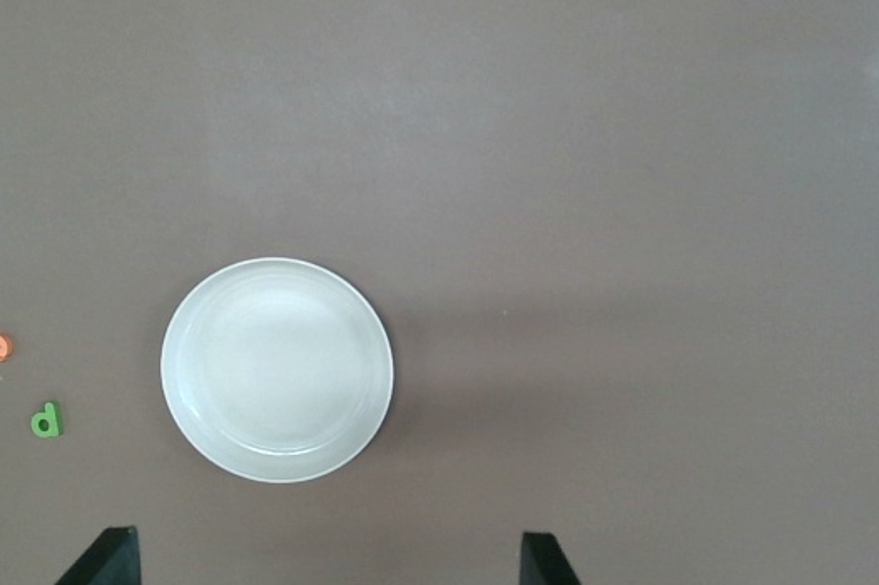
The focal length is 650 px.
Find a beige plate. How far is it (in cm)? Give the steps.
Position in the image: (276, 368)
Edges: (161, 370), (393, 370)
Apparent span = 393 - 161 = 232 px
True span ≈ 20.0 cm
Depth = focal length · true span / apparent span = 650 · 20.0 / 232 = 56.0 cm
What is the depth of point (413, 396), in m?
0.575
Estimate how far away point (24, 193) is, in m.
0.558
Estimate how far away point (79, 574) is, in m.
0.126
